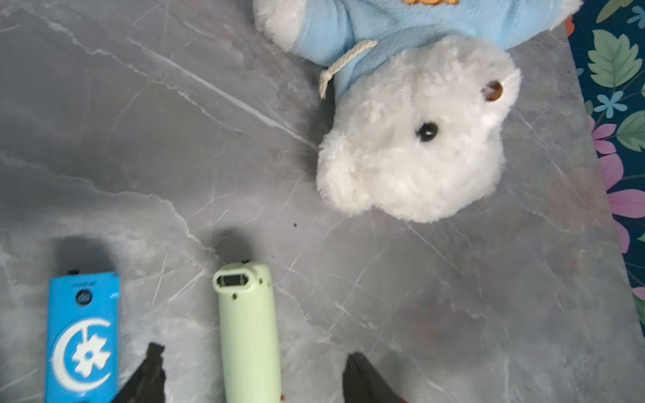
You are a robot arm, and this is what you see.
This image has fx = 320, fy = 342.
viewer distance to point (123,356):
18 centimetres
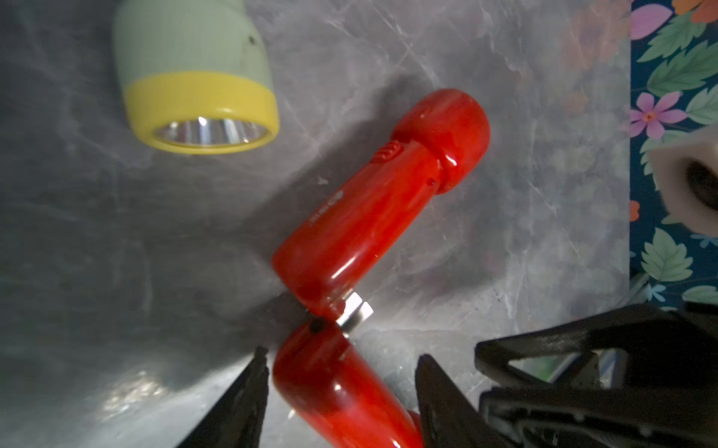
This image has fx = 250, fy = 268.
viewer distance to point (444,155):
12 centimetres
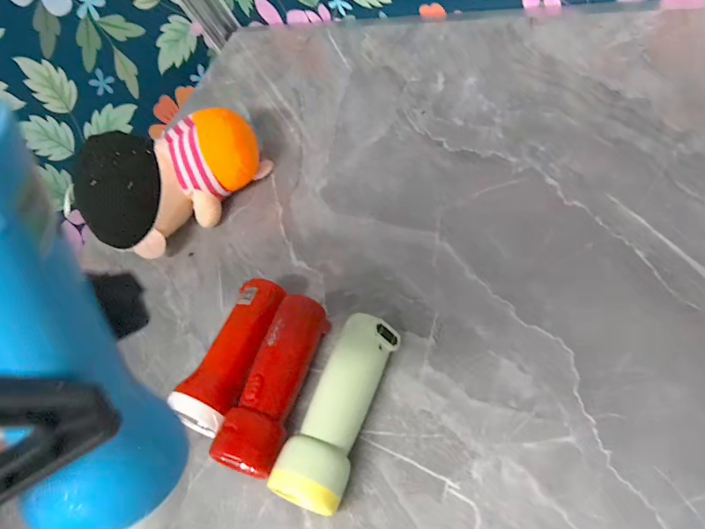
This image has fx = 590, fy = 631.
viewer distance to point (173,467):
17 centimetres
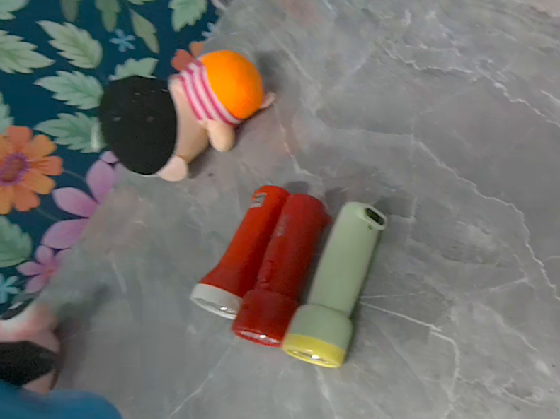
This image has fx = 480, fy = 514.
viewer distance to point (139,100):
59 centimetres
